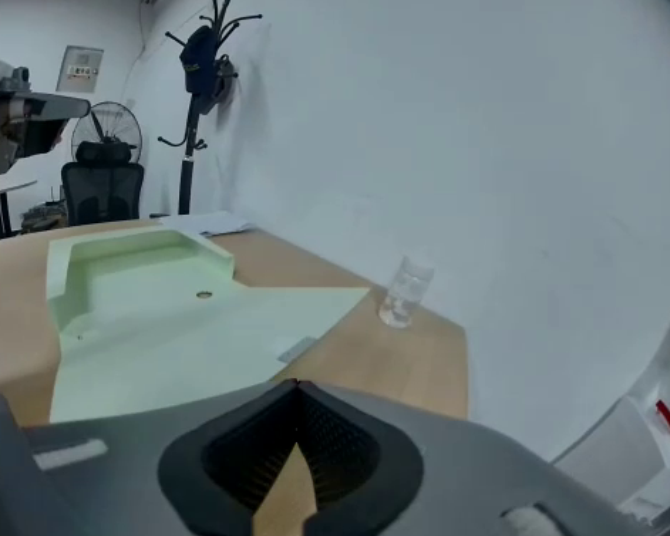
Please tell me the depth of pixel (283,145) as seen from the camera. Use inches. 27.5
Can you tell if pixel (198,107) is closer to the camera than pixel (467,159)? no
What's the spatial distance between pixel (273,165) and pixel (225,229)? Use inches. 11.8
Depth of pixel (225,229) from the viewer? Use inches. 25.8
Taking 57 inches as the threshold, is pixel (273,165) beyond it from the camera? no
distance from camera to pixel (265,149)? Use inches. 29.1
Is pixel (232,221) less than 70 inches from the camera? yes
